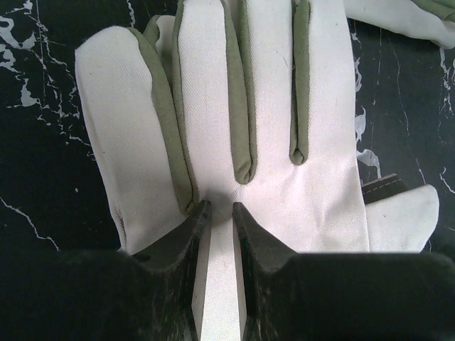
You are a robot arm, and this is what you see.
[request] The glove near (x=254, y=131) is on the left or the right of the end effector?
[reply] right
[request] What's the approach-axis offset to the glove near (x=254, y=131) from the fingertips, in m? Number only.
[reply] 0.023
